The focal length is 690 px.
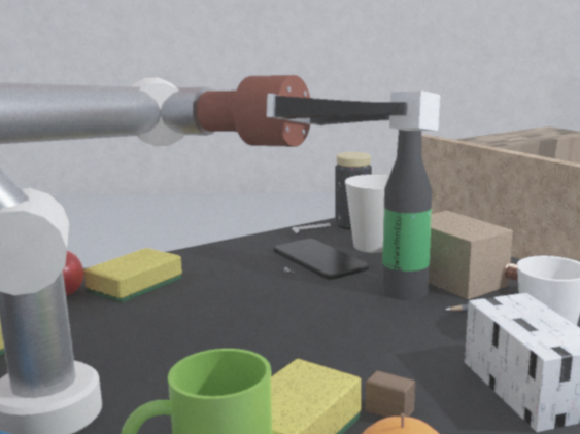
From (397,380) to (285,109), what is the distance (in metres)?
0.273

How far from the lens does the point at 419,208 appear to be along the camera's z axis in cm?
82.8

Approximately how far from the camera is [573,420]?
58.2cm

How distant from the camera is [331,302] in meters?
0.859

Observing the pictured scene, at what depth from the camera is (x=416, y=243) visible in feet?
2.753

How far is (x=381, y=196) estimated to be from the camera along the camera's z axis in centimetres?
100.3

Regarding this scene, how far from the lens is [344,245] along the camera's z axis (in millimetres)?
1076

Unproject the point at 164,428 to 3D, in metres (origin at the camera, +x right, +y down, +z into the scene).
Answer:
(-0.109, 0.185, 0.605)

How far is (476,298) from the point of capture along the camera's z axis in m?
0.858

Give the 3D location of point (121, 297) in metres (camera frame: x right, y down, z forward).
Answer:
(-0.210, 0.101, 0.874)

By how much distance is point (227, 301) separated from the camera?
2.859ft

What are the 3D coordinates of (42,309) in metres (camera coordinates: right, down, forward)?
(-0.202, 0.076, 0.579)

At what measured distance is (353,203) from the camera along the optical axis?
102.6cm
